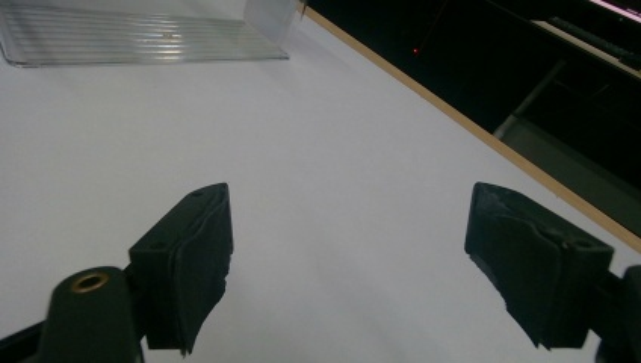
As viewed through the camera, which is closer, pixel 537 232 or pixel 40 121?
pixel 537 232

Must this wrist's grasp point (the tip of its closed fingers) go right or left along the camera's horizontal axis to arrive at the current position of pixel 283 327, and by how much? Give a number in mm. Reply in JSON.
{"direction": "left", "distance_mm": 27}

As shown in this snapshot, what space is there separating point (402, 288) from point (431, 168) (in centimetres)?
15.1

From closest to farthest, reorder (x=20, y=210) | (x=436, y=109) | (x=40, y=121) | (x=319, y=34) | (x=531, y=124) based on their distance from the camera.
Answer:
(x=20, y=210) → (x=40, y=121) → (x=436, y=109) → (x=319, y=34) → (x=531, y=124)

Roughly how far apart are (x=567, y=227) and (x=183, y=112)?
0.808ft

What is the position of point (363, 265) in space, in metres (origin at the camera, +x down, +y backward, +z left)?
(0.052, -0.204, -0.027)

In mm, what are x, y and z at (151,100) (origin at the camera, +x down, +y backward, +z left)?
(-61, -247, 127)

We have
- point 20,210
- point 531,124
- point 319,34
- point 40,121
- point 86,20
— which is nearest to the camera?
point 20,210

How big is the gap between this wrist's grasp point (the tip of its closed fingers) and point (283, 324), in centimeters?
8.5

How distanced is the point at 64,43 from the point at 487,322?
1.213 ft

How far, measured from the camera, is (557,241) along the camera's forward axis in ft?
0.21

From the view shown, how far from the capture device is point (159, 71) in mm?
276

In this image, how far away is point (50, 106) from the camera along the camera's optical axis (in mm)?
209

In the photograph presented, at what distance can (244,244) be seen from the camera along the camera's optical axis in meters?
0.19

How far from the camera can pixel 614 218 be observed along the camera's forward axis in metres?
1.37

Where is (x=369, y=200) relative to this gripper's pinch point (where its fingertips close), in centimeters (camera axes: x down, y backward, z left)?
(0.8, -13.9, -2.9)

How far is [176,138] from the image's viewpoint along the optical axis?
0.23 m

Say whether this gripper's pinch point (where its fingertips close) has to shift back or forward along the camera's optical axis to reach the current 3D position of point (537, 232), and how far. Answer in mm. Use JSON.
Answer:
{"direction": "back", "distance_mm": 43}

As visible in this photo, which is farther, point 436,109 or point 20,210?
point 436,109

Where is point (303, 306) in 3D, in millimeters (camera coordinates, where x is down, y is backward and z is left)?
(65, -172, 9)

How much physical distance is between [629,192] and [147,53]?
68.91 inches

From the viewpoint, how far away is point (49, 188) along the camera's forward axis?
0.555 feet

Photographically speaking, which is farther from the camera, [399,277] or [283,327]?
[399,277]

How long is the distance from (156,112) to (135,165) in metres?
0.06

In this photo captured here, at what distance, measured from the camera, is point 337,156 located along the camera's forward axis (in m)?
0.28

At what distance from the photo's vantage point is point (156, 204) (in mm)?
185

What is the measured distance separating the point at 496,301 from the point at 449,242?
0.05 meters
